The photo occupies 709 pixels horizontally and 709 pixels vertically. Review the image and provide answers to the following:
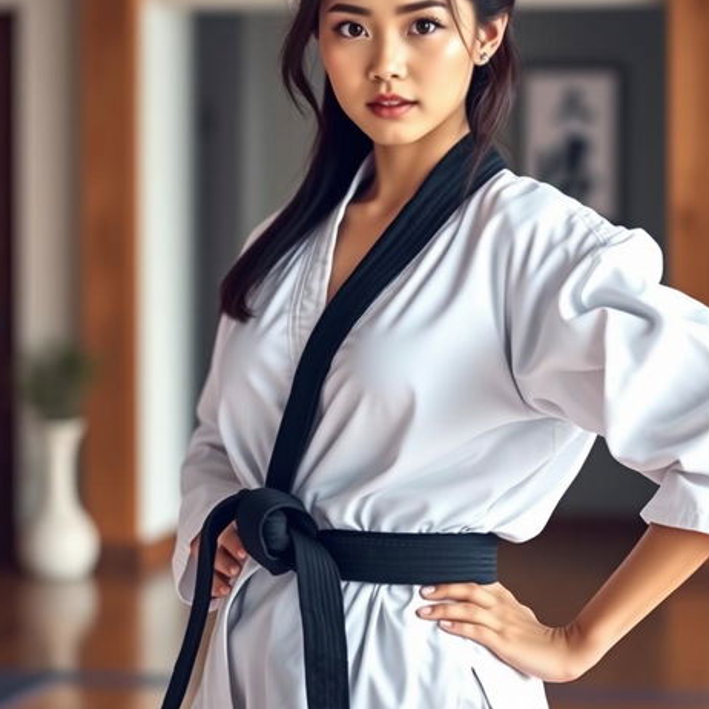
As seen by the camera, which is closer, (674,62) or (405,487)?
(405,487)

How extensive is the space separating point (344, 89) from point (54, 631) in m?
4.20

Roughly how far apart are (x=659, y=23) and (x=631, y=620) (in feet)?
21.6

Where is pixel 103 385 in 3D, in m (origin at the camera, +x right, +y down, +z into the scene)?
(-0.93, 0.12, 6.70)

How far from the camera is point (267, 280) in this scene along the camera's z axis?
169cm

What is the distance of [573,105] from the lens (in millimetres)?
7695

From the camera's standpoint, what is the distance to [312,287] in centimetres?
163

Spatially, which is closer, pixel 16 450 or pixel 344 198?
pixel 344 198

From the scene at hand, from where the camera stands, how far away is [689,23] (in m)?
6.32

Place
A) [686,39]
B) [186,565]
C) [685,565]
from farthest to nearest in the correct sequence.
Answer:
1. [686,39]
2. [186,565]
3. [685,565]

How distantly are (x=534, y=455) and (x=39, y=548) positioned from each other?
5.13m

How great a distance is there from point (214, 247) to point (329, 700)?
22.1 ft

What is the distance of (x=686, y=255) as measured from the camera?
21.0 ft

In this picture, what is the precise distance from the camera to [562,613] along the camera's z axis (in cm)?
570

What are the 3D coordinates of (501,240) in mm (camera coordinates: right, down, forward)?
(123, -96, 1498)

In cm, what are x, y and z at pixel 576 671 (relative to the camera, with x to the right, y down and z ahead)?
(19, 28, 156)

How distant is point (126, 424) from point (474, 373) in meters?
5.30

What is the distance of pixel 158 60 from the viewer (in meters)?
6.83

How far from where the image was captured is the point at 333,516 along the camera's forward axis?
1.56 m

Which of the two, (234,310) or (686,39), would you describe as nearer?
(234,310)

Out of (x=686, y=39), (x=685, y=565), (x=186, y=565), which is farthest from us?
(x=686, y=39)

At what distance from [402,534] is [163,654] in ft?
12.4

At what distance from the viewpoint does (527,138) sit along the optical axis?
25.3 feet
